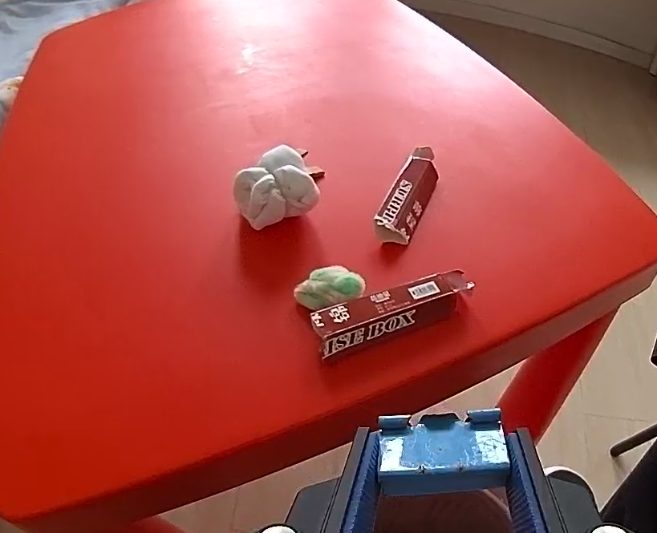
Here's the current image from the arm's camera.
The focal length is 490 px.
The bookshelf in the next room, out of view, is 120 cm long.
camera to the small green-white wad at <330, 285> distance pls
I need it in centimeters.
27.0 cm
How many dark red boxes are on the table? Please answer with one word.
Two
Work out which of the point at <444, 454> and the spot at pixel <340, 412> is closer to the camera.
the point at <444, 454>
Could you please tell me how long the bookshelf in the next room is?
The bookshelf in the next room is 120 cm long.
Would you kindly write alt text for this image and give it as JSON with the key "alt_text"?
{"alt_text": "Small boxes and soft bundled objects on a red table, with a blue and black gripper in the foreground"}
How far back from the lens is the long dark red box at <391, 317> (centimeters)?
26.1 cm
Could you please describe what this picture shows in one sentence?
A blue and black gripper is held near a red table on which two dark red boxes, a white bundled object and a small green and pale bundle are lying.
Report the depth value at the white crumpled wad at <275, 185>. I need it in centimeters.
30.4 cm
